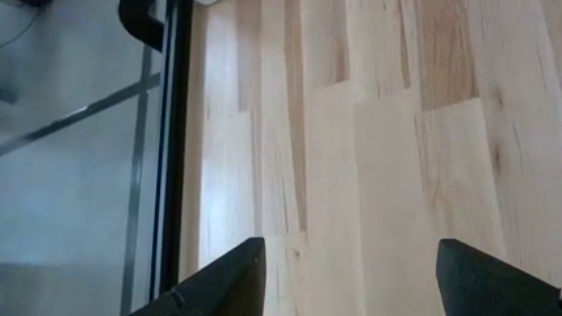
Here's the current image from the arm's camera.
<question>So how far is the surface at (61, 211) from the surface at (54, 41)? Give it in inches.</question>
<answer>Somewhere around 48.5 inches.</answer>
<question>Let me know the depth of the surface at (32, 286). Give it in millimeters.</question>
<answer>2290 millimeters from the camera.</answer>
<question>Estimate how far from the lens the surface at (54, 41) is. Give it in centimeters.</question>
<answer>292.6 centimeters from the camera.</answer>
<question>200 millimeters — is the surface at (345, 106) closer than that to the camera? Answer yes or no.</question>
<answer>No</answer>
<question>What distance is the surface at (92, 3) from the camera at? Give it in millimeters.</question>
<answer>Its depth is about 2731 millimeters.</answer>
